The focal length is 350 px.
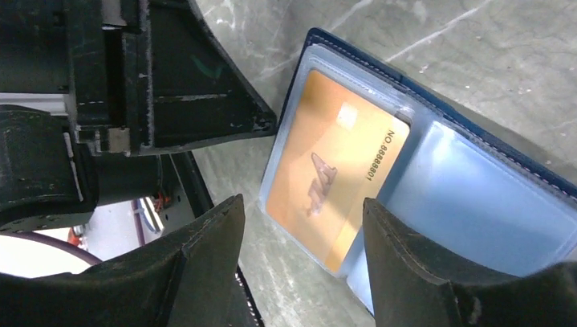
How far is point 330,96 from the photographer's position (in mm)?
152

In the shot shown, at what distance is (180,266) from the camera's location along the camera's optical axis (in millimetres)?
82

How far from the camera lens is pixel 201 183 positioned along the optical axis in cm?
30.7

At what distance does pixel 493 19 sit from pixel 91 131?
0.149m

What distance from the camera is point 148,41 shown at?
0.131 metres

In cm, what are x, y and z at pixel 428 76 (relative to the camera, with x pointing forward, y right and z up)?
(13.8, 5.8, 3.6)

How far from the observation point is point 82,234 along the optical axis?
70.9 centimetres

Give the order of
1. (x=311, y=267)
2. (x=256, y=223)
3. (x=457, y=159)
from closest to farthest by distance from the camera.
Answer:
(x=457, y=159) → (x=311, y=267) → (x=256, y=223)

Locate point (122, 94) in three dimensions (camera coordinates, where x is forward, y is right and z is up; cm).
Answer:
(13.3, -6.1, 2.6)

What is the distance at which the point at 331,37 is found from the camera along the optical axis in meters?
0.174

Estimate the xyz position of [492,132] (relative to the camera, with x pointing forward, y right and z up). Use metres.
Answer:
(0.123, 0.075, 0.012)

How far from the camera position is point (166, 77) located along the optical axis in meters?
0.151

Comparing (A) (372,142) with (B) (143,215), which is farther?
(B) (143,215)

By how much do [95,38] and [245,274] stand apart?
0.660 ft

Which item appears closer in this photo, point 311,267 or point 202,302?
point 202,302

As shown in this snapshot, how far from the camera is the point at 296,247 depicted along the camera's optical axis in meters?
0.220

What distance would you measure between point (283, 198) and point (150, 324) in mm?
121

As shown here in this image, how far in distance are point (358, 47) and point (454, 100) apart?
0.054 m

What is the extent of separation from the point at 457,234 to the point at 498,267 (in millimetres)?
17

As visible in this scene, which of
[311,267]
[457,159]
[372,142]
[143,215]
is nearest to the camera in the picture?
[457,159]

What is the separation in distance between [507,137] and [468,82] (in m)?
0.025

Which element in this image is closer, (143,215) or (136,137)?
(136,137)

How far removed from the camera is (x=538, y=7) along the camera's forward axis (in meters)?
0.107
